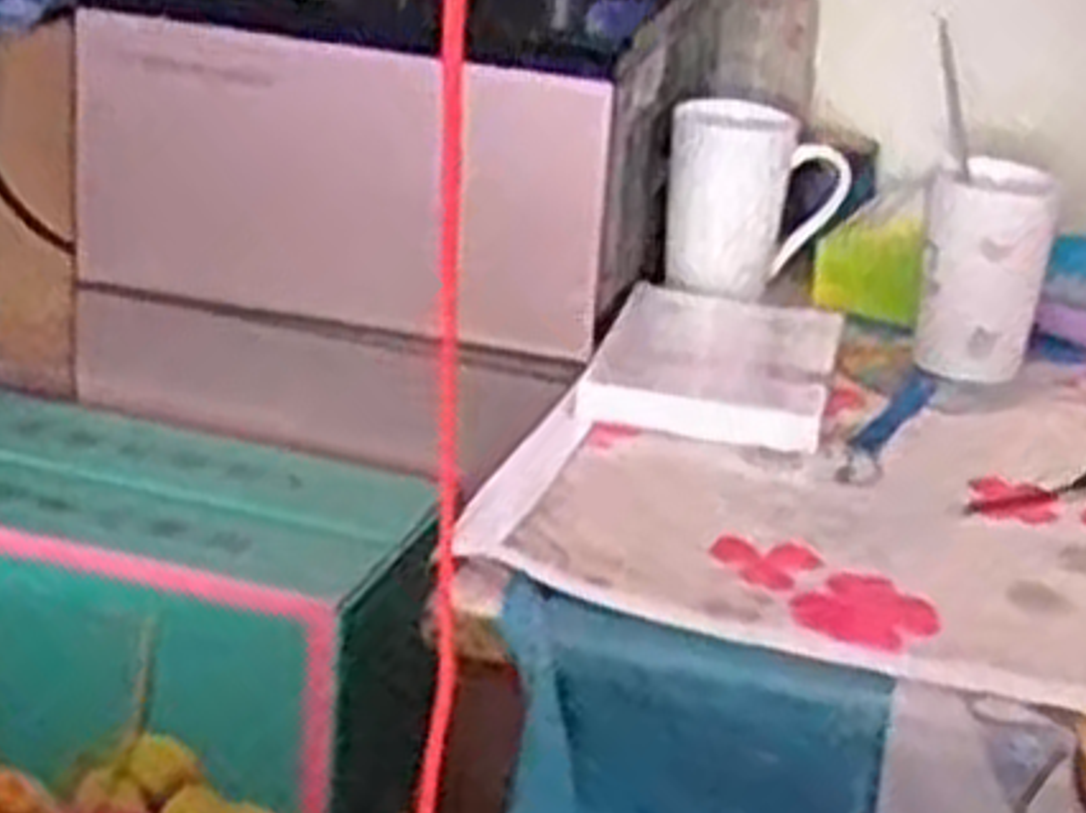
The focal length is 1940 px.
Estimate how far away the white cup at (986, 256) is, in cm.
115.5
